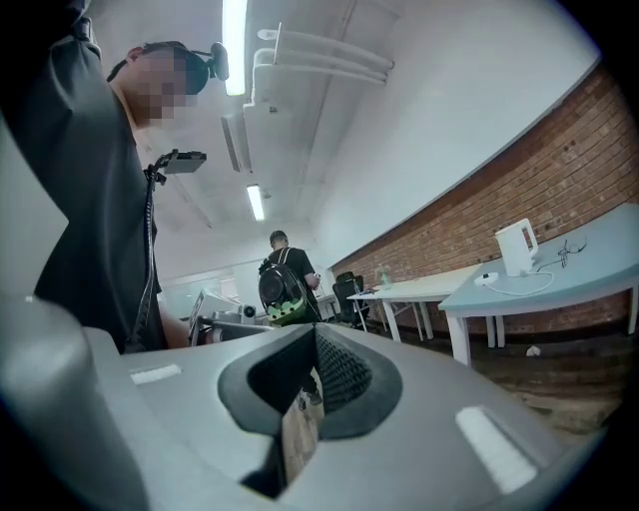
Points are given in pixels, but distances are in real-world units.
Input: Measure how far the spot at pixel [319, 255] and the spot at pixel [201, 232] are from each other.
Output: They're about 346 centimeters apart.
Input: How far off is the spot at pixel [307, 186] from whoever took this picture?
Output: 306 centimeters.
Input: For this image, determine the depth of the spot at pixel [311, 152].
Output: The depth is 222 centimeters.
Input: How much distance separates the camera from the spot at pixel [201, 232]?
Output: The camera is 359 centimeters from the spot at pixel [201, 232].
